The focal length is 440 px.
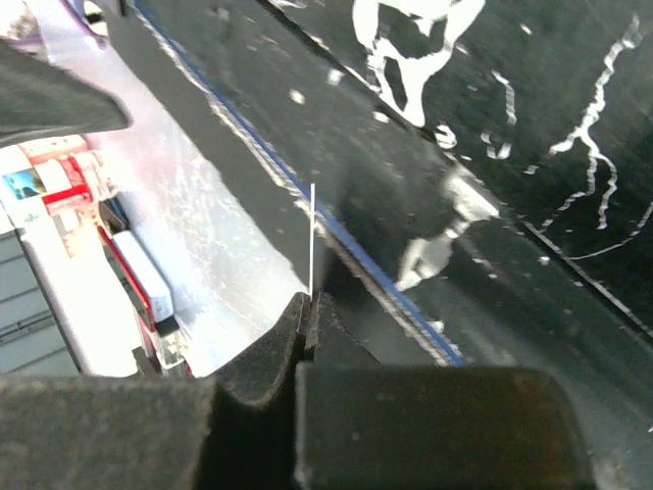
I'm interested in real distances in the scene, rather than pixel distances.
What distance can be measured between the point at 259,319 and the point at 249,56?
7.40 inches

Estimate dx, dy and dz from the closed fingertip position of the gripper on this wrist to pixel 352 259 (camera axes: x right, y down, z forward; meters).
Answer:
(0.017, -0.012, 0.049)

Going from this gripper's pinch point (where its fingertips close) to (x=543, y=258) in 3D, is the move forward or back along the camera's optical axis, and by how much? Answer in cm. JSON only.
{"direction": "back", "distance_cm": 2.6}

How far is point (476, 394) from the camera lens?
3.2 cm

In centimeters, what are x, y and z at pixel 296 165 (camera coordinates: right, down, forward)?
(-1.4, -3.7, 21.1)

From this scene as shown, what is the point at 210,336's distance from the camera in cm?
49.0

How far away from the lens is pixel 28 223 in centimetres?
53.3

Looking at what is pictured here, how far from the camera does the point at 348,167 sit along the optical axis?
0.180 metres

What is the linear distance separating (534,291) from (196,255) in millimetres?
331

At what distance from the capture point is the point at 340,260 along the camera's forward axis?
0.206 metres

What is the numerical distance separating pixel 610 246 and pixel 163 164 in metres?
0.348

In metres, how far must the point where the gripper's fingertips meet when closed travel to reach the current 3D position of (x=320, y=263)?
0.071

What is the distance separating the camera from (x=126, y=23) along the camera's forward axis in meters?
0.317

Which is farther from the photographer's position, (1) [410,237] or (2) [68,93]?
(1) [410,237]

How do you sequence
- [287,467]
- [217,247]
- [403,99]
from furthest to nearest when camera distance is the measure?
[217,247], [403,99], [287,467]

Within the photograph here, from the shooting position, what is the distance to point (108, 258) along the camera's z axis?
0.640 metres

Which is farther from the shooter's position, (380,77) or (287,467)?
(380,77)

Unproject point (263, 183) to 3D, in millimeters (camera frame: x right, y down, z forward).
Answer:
(-33, -33, 237)

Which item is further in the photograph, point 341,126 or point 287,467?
point 341,126

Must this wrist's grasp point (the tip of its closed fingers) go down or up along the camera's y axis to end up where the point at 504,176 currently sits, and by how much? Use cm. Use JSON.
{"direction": "up", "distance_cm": 3.8}

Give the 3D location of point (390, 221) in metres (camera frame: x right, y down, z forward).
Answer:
(0.025, -0.009, 0.171)

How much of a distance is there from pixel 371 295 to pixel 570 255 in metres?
0.094

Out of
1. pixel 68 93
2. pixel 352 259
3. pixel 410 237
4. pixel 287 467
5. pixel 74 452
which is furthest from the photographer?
pixel 352 259

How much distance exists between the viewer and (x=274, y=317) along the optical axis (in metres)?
0.302

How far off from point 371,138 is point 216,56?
0.384 ft

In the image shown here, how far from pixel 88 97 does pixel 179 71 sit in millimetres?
174

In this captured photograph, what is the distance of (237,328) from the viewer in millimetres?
392
